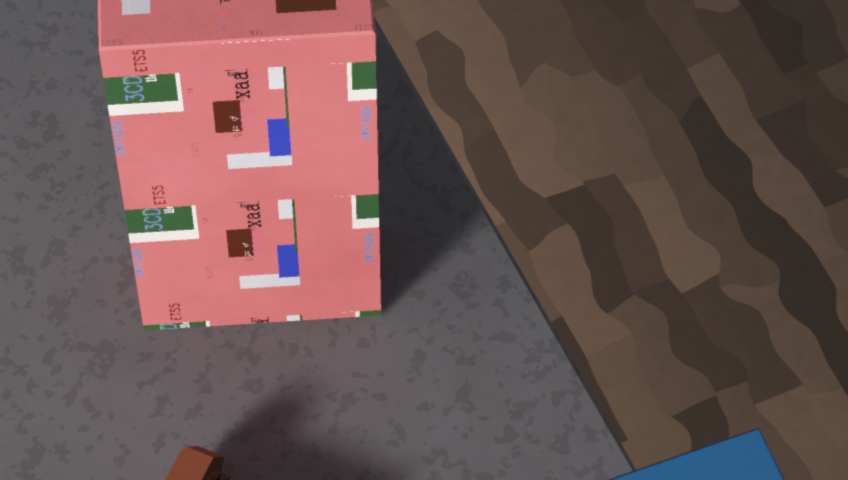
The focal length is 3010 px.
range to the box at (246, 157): 0.980 metres
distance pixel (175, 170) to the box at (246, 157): 0.024 metres
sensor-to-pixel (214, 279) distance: 1.046 metres
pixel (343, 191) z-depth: 1.003 metres
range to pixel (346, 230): 1.024 metres
